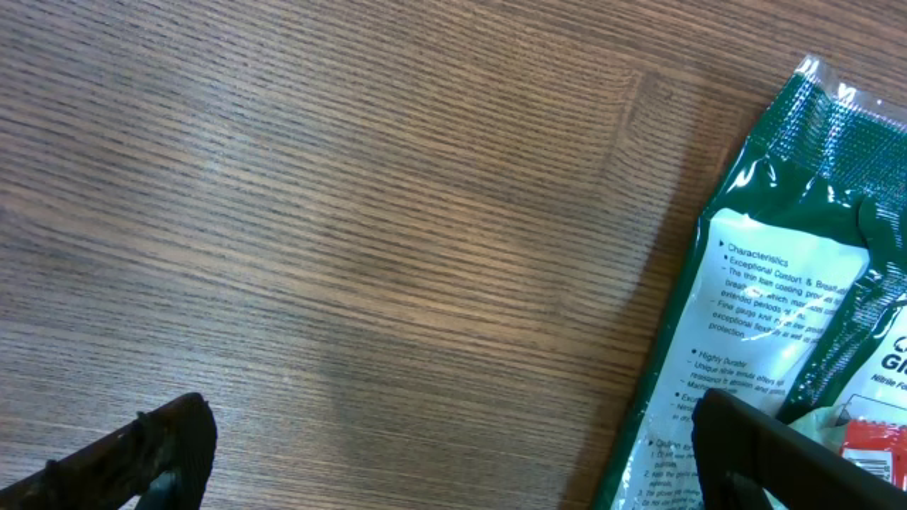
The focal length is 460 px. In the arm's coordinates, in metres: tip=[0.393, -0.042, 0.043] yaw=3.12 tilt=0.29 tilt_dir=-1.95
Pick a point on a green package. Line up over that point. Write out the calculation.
Green package: at (798, 218)
Where the gripper would land: (434, 331)
Error right in the image ≈ 0.114 m
Error up in the image ≈ 0.037 m
Image right, in the arm's axes = (cos(yaw), sin(yaw)) = (cos(3.12), sin(3.12)) = (-1.000, 0.022)
Image up, in the arm's axes = (-sin(yaw), cos(yaw)) = (-0.022, -1.000)
Move = error right · image right + error up · image up = 0.114 · (-1.000, 0.022) + 0.037 · (-0.022, -1.000) = (-0.115, -0.034) m
New position = tip + move = (0.393, -0.042) + (-0.115, -0.034) = (0.278, -0.076) m
Distance to move = √((-0.115)² + (-0.034)²) = 0.120 m
Lined up already (within 0.02 m)? 0.120 ≥ 0.02, so no
